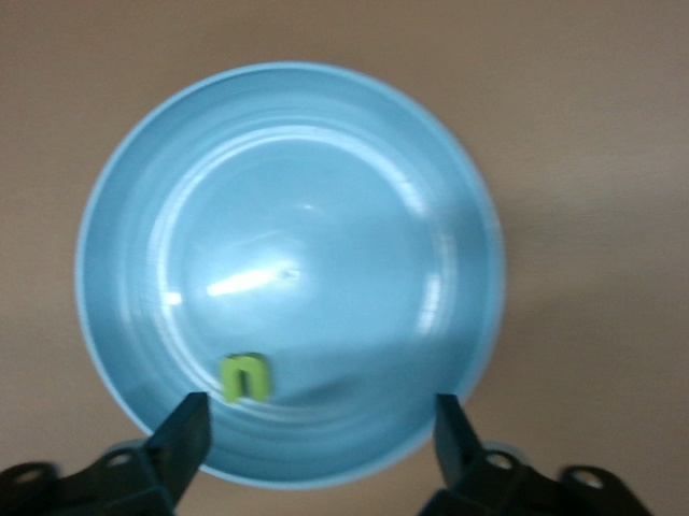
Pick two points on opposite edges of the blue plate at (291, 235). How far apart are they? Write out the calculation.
Actual size ≈ 20.1 cm
Opposite edges: (113, 156), (470, 391)
Size in the image = √((470 − 113)² + (391 − 156)²) = 427 px
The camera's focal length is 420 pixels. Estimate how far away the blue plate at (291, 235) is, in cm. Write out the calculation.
Depth = focal length × actual size ÷ size in the image = 420 × 20.1 ÷ 427 = 19.8 cm
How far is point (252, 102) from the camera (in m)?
0.205
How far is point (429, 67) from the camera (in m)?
0.219
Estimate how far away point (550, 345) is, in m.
0.217
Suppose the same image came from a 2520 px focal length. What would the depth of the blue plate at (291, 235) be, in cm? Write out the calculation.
Depth = focal length × actual size ÷ size in the image = 2520 × 20.1 ÷ 427 = 118.6 cm
